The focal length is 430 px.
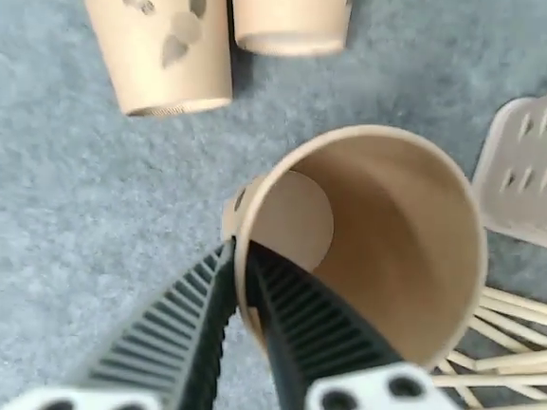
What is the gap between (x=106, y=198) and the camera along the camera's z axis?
226 millimetres

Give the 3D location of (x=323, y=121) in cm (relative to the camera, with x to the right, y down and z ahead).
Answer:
(2.7, -4.4, 22.9)

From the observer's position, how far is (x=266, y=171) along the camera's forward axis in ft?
0.759

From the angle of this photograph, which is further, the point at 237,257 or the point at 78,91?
the point at 78,91

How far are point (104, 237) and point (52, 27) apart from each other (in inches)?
4.43

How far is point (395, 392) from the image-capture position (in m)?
0.077

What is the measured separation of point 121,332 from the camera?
9.3cm

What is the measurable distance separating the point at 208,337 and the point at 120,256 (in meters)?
0.149

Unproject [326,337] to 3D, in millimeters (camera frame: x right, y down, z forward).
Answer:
(11, 28, 92)

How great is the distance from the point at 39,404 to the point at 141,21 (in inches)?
5.88

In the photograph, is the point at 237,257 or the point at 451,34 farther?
the point at 451,34

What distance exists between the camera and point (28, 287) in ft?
0.758

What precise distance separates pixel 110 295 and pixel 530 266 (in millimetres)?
225

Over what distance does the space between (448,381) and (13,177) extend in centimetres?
25.1

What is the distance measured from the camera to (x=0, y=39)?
22.0cm

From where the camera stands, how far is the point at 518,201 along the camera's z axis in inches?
7.82

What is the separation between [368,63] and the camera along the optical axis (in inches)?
8.93

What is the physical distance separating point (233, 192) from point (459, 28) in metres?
0.146

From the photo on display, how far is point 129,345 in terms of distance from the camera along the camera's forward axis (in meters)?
0.090

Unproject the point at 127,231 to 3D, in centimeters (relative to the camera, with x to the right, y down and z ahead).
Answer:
(-7.7, 1.4, 22.9)

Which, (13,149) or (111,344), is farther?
(13,149)
